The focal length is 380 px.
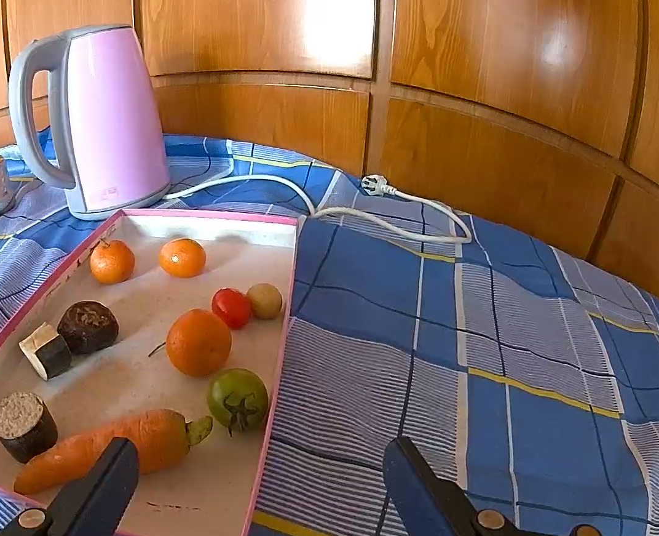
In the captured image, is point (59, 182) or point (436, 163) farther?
point (436, 163)

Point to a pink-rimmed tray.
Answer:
(270, 377)

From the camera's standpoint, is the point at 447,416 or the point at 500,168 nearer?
the point at 447,416

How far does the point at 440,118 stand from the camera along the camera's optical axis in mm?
487

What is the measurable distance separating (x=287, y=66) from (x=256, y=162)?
6.10 inches

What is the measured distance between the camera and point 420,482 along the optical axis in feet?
0.272

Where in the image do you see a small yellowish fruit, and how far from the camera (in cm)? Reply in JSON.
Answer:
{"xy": [265, 301], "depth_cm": 26.3}

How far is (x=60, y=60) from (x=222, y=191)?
0.270 metres

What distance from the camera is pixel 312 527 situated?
0.149 m

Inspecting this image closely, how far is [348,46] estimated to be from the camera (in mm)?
463

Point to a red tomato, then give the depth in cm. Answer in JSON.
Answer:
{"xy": [232, 307], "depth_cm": 25.0}

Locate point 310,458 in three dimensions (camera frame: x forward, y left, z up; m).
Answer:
(0.184, 0.008, -0.101)

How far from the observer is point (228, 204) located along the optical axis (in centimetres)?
43.0

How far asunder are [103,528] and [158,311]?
217 mm

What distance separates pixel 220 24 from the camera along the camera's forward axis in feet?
1.542

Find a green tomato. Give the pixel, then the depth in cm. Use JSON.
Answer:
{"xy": [238, 399], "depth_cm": 17.5}

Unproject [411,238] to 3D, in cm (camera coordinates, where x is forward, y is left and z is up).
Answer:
(38.3, -8.5, 3.2)

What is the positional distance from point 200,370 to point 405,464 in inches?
5.93

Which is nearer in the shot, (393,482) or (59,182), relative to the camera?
(393,482)

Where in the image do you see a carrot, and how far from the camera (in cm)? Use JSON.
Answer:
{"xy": [157, 438], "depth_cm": 14.8}

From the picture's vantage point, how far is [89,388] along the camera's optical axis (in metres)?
0.190

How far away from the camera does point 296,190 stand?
50.0 centimetres
